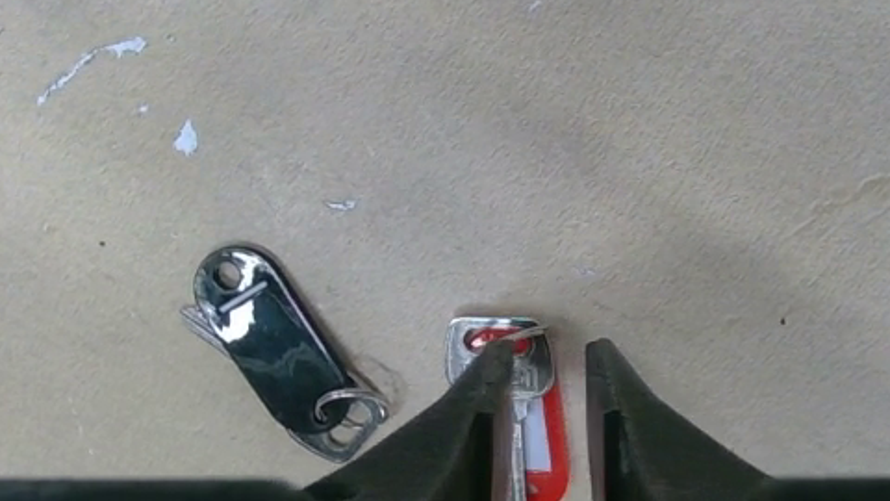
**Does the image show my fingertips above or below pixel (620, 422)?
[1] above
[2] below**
1

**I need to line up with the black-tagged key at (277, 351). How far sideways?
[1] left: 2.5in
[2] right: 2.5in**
1

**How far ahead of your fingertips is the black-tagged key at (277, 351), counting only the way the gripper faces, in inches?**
0.4in.

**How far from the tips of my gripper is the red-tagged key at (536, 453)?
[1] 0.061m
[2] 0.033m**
2

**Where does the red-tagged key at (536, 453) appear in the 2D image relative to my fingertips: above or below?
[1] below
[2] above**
1

